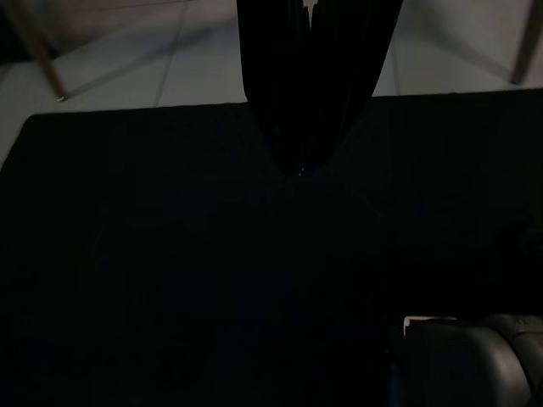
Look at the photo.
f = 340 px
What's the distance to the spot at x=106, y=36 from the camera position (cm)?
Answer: 84.7 cm from the camera.
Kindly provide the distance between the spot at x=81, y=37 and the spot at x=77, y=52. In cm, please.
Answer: roughly 5.1 cm
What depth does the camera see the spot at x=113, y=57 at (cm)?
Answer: It's roughly 81.3 cm from the lens.
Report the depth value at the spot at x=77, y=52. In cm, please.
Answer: The depth is 83.3 cm.
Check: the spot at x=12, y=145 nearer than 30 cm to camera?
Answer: no
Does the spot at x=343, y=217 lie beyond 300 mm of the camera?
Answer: yes
